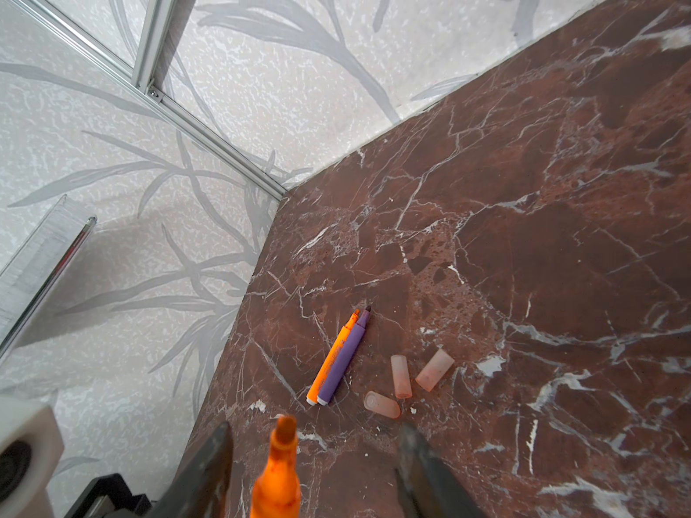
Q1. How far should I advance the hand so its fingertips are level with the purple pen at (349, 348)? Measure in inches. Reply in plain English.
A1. Ignoring sideways offset, the purple pen at (349, 348) is ahead of the fingertips along the approach axis by 8.5 inches.

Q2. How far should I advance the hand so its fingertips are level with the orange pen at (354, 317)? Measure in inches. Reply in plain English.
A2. Ignoring sideways offset, the orange pen at (354, 317) is ahead of the fingertips along the approach axis by 9.6 inches.

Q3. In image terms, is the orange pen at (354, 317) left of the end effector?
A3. no

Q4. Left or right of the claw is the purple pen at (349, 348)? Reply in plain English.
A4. In the photo, the purple pen at (349, 348) is found to the right of the gripper.

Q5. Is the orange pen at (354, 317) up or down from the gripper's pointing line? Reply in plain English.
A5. To aim directly at the orange pen at (354, 317), the end effector must shift, in its own frame, down.

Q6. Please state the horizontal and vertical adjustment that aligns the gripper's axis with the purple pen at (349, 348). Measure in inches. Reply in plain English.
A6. The alignment correction needed for the purple pen at (349, 348) in the gripper frame is 2.0 inches right and 6.2 inches down.

